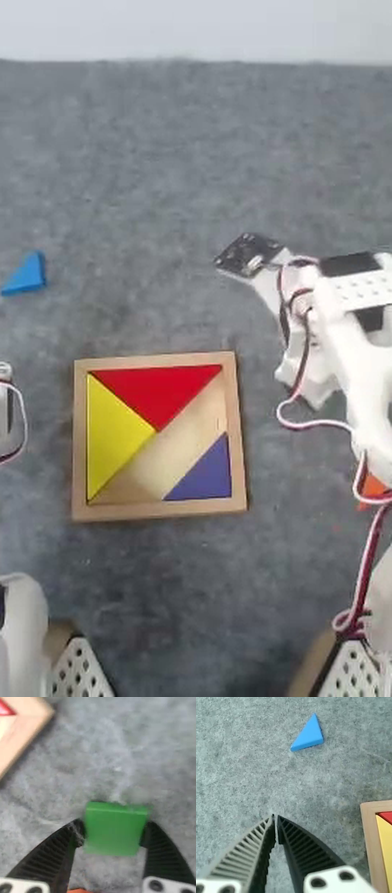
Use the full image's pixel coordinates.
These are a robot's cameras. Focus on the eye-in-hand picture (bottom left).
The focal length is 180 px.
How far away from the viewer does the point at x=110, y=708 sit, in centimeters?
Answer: 8.6 centimeters
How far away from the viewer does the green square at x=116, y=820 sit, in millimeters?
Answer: 109 millimeters
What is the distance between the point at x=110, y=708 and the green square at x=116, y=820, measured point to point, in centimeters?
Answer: 6.0 centimeters
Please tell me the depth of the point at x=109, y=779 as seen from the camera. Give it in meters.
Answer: 0.103 meters
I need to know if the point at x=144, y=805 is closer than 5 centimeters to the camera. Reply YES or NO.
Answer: NO
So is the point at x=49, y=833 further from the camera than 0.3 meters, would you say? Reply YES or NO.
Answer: NO
